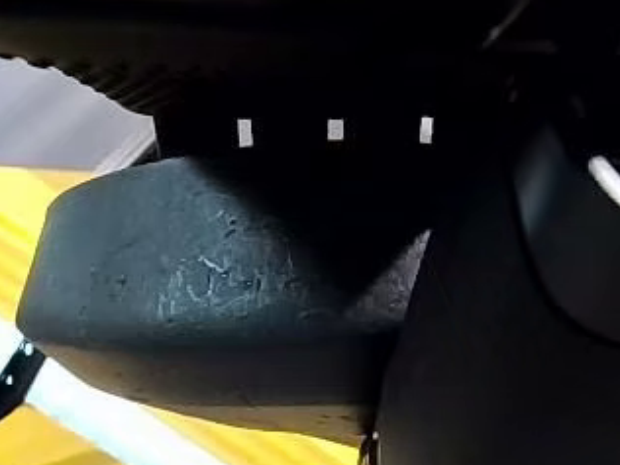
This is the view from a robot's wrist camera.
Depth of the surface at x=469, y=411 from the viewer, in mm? 72mm
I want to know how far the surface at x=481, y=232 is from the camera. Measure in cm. 6.6cm
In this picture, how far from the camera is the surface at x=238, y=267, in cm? 8.9cm
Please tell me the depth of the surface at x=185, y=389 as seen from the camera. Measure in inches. 3.7in
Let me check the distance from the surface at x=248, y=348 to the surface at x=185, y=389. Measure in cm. 1.6cm
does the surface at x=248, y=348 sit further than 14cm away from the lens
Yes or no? no
